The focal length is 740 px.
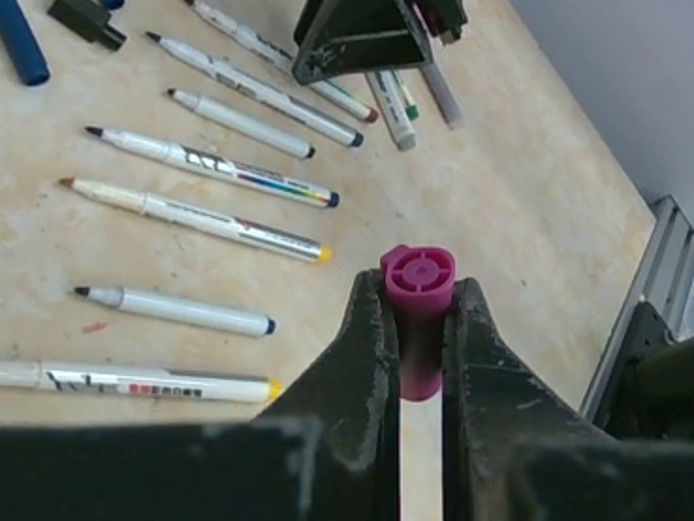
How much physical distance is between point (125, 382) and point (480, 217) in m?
0.290

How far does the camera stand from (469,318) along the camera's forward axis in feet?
0.379

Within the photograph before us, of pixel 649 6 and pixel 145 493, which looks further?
pixel 649 6

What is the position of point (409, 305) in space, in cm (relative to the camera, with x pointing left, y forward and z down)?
(-1.0, 12.3, 0.7)

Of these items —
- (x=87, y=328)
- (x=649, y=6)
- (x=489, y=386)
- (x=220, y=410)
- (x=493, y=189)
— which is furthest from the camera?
(x=649, y=6)

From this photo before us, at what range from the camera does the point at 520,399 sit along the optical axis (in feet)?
0.277

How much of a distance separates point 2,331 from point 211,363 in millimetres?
82

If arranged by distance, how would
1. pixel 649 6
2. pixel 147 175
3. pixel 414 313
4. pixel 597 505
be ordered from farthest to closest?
1. pixel 649 6
2. pixel 147 175
3. pixel 414 313
4. pixel 597 505

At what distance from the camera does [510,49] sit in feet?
2.148

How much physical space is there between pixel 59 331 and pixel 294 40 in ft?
0.787

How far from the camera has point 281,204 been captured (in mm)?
382

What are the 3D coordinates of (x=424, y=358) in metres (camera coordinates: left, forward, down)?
(-0.012, 0.109, 0.014)

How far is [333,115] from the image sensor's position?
0.443 meters

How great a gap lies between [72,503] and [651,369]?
0.531m

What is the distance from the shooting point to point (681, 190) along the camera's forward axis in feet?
2.485

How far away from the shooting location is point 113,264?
1.008 feet

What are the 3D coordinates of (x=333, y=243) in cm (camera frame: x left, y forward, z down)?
(0.6, 39.6, -1.0)

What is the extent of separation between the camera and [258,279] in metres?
0.353

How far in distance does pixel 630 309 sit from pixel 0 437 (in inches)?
24.08

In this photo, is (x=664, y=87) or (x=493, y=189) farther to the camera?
(x=664, y=87)

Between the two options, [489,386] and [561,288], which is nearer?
[489,386]

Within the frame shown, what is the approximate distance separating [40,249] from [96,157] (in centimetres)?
5.2

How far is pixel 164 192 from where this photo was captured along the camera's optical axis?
1.105 feet
